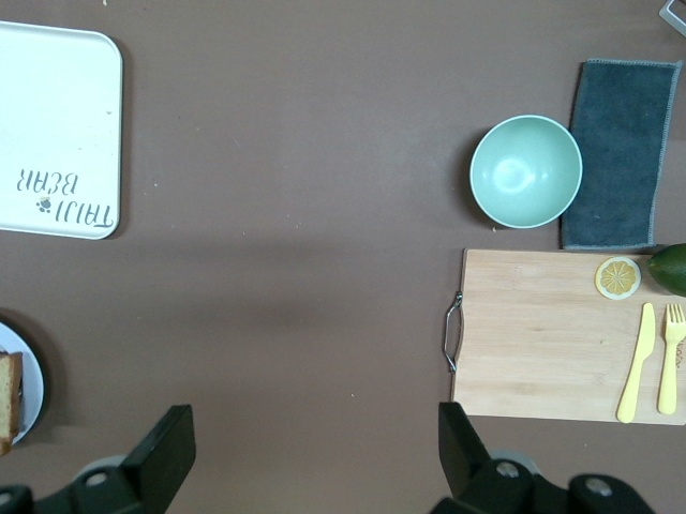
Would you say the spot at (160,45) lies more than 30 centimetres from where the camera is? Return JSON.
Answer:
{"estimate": true}
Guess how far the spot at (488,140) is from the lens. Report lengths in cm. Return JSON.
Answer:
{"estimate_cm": 50}
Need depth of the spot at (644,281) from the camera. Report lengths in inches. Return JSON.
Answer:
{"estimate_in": 22}
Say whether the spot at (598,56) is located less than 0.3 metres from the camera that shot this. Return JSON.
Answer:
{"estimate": false}
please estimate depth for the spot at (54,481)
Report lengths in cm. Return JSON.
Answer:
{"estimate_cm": 62}
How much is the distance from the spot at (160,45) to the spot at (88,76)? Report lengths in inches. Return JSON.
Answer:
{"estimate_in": 4}
